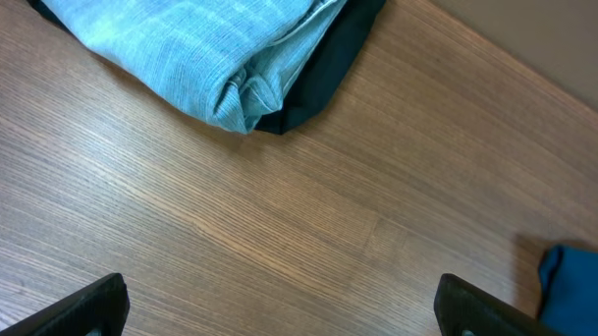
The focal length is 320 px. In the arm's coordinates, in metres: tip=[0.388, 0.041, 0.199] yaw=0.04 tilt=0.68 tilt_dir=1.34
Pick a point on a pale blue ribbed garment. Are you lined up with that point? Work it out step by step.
Pale blue ribbed garment: pixel (217, 53)
Spot straight below the gripper: (234, 255)
Offset right in the image ≈ -0.024 m
Offset up in the image ≈ 0.141 m
Image right, in the arm's axes = (cos(yaw), sin(yaw)) = (cos(0.04), sin(0.04)) = (0.999, 0.040)
Image up, in the arm's axes = (-sin(yaw), cos(yaw)) = (-0.040, 0.999)
Move = offset right * image right + offset up * image up = -0.024 * (0.999, 0.040) + 0.141 * (-0.040, 0.999) = (-0.030, 0.140) m
Goal = tip + move = (0.388, 0.041) + (-0.030, 0.140) = (0.358, 0.181) m
Distance to move = sqrt((-0.030)^2 + 0.140^2) = 0.143 m
Lined up (within 0.02 m)? 0.143 >= 0.02, so no
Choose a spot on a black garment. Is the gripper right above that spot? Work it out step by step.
Black garment: pixel (330, 60)
Spot straight below the gripper: (234, 255)
Offset right in the image ≈ 0.083 m
Offset up in the image ≈ 0.187 m
Image right, in the arm's axes = (cos(yaw), sin(yaw)) = (cos(0.04), sin(0.04)) = (0.999, 0.040)
Image up, in the arm's axes = (-sin(yaw), cos(yaw)) = (-0.040, 0.999)
Move = offset right * image right + offset up * image up = 0.083 * (0.999, 0.040) + 0.187 * (-0.040, 0.999) = (0.075, 0.190) m
Goal = tip + move = (0.388, 0.041) + (0.075, 0.190) = (0.463, 0.231) m
Distance to move = sqrt(0.075^2 + 0.190^2) = 0.204 m
Lined up (within 0.02 m)? 0.204 >= 0.02, so no
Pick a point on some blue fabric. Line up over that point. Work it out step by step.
Blue fabric: pixel (569, 268)
Spot straight below the gripper: (234, 255)
Offset right in the image ≈ 0.388 m
Offset up in the image ≈ -0.016 m
Image right, in the arm's axes = (cos(yaw), sin(yaw)) = (cos(0.04), sin(0.04)) = (0.999, 0.040)
Image up, in the arm's axes = (-sin(yaw), cos(yaw)) = (-0.040, 0.999)
Move = offset right * image right + offset up * image up = 0.388 * (0.999, 0.040) + (-0.016) * (-0.040, 0.999) = (0.388, 0.000) m
Goal = tip + move = (0.388, 0.041) + (0.388, 0.000) = (0.776, 0.041) m
Distance to move = sqrt(0.388^2 + 0.000^2) = 0.388 m
Already lined up (within 0.02 m)? 0.388 >= 0.02, so no
